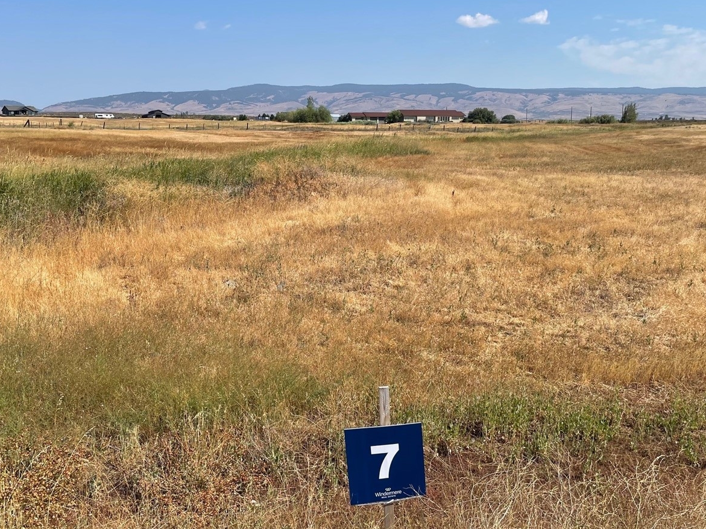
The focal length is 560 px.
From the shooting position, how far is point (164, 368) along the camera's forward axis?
5136 millimetres

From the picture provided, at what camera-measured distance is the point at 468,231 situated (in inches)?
505

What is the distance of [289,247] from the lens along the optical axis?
11215 mm

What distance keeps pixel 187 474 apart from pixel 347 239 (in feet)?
27.7

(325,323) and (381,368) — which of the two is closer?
(381,368)

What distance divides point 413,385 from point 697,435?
2250 mm

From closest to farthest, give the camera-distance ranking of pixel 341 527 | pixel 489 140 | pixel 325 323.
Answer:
pixel 341 527, pixel 325 323, pixel 489 140

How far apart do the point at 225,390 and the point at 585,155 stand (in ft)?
126

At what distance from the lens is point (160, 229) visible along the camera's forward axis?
12067 mm

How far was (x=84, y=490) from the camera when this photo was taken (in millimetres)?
3734

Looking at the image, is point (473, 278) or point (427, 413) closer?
point (427, 413)

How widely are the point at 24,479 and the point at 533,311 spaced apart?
643cm

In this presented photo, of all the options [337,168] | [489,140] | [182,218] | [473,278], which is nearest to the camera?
[473,278]

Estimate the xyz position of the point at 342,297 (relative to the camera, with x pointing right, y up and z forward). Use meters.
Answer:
(-0.15, -0.48, 8.36)

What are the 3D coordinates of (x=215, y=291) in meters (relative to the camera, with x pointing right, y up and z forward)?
(-2.01, -0.39, 8.21)

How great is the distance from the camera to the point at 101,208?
517 inches

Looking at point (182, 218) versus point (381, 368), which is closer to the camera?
point (381, 368)

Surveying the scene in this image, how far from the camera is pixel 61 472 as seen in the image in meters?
3.73

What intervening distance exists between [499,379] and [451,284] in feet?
11.8

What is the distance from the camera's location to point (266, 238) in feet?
39.2

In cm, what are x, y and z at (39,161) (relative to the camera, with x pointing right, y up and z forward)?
(-960, 315, 1675)

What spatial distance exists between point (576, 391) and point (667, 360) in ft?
4.55

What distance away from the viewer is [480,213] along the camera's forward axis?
15145mm
